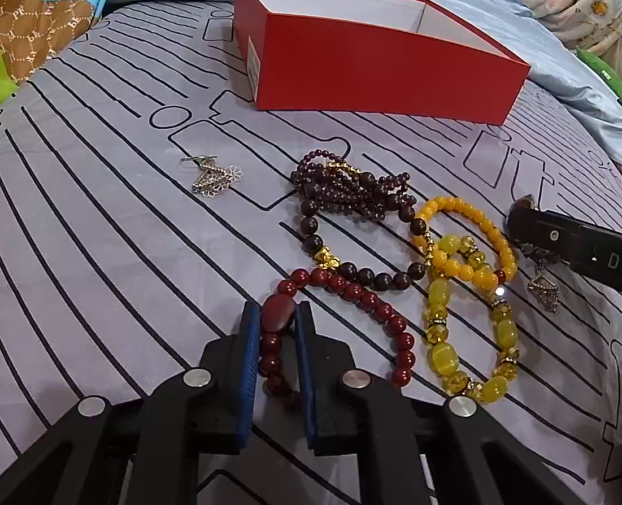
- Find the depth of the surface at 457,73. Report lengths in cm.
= 21.3
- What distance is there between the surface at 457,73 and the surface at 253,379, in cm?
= 23.9
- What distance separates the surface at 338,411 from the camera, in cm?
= 7.4
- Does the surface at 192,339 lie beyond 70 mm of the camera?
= Yes
